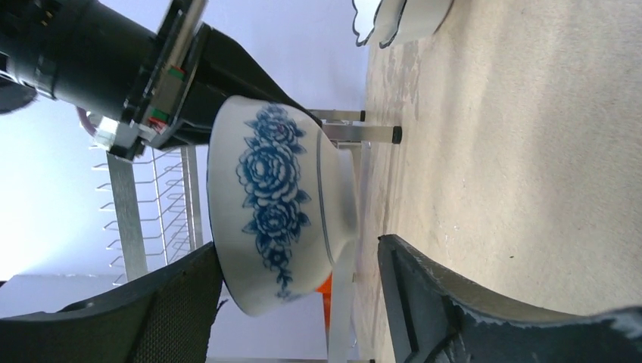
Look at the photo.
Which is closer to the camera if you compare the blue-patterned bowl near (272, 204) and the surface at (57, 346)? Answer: surface at (57, 346)
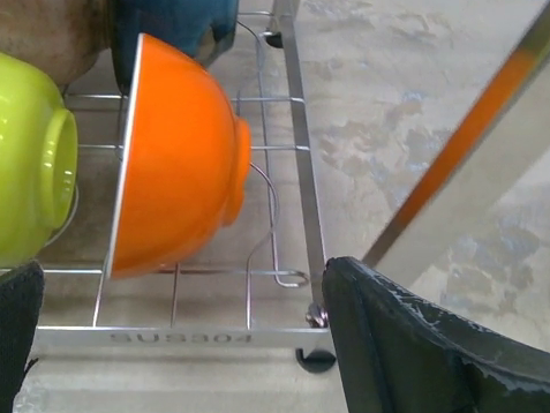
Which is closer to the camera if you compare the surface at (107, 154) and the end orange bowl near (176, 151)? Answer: end orange bowl near (176, 151)
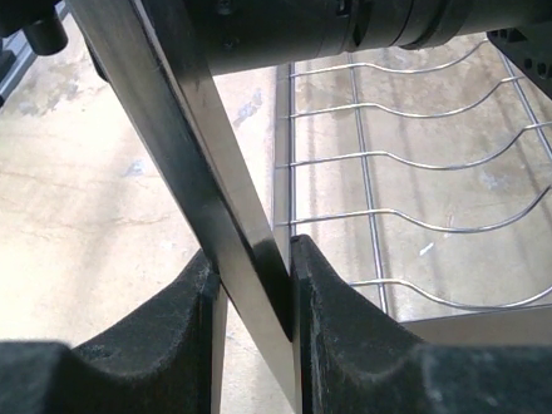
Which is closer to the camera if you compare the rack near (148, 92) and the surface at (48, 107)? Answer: rack near (148, 92)
